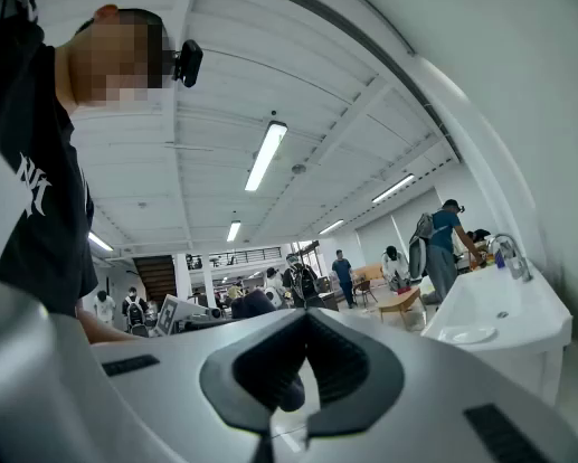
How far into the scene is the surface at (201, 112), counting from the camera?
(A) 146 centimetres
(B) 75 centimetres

A

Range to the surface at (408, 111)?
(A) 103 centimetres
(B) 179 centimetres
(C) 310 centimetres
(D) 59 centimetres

B

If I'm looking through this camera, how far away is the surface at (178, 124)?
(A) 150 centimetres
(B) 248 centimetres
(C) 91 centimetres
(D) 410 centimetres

A

